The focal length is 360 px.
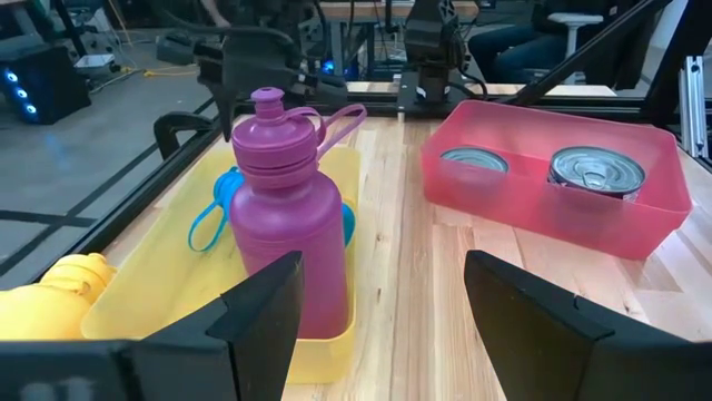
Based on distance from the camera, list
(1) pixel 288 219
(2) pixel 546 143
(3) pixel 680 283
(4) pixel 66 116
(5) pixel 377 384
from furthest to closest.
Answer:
(4) pixel 66 116
(2) pixel 546 143
(3) pixel 680 283
(5) pixel 377 384
(1) pixel 288 219

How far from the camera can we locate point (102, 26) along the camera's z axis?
406.6 cm

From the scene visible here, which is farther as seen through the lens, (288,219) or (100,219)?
(100,219)

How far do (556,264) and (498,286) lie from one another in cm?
31.8

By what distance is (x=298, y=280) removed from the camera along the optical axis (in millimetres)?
94

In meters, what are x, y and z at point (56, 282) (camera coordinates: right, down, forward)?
(-0.244, 0.063, 0.288)

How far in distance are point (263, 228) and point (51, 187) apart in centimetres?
261.5

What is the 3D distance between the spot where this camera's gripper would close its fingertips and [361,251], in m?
0.28

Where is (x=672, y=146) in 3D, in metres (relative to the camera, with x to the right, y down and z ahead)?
(0.354, -0.065, 0.401)

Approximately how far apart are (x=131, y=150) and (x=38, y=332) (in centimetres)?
264.4

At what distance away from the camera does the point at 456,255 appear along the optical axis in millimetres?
372

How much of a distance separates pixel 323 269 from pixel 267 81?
0.17 m

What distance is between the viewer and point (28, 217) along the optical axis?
190.0cm

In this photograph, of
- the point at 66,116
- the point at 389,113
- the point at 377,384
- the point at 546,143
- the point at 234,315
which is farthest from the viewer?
the point at 66,116

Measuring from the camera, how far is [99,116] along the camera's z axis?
2989 millimetres

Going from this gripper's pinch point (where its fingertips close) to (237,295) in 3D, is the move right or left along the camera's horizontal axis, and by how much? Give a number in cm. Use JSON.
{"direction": "left", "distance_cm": 3.5}

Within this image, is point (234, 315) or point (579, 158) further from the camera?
point (579, 158)

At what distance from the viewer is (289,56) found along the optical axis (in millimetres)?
313

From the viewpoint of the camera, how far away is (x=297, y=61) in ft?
1.05

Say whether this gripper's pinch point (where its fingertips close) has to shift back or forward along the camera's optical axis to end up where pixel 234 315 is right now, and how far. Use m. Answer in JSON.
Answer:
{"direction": "back", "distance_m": 0.044}

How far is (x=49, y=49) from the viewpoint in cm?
282.7

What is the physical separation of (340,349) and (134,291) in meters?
0.18

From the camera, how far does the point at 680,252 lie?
0.36 m

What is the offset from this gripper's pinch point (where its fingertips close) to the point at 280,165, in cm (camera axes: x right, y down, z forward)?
(-5.3, -4.0, 8.9)

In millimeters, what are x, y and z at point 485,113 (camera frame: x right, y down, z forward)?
(184, -131, 518)

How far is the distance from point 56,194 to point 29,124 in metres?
1.37

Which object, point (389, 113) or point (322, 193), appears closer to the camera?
point (322, 193)
